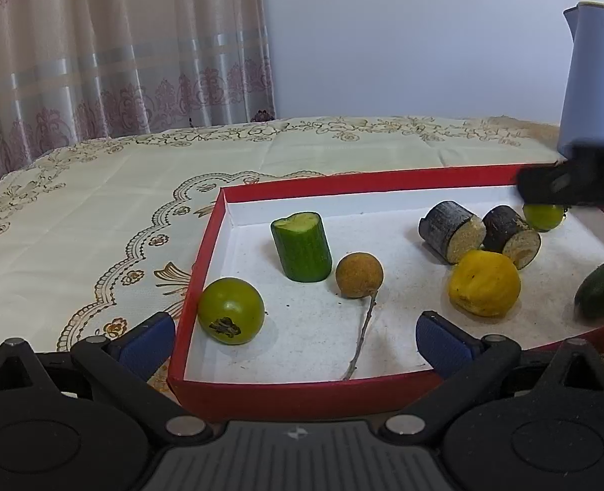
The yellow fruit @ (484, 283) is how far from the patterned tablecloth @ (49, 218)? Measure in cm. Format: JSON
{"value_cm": 41.6}

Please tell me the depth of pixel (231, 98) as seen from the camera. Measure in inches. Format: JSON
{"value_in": 46.7}

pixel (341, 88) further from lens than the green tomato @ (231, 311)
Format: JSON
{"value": true}

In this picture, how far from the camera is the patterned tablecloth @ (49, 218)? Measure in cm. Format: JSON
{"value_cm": 34.8}

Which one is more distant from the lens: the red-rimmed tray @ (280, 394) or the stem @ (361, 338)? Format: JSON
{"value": "stem"}

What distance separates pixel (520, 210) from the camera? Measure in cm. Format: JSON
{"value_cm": 29.1}

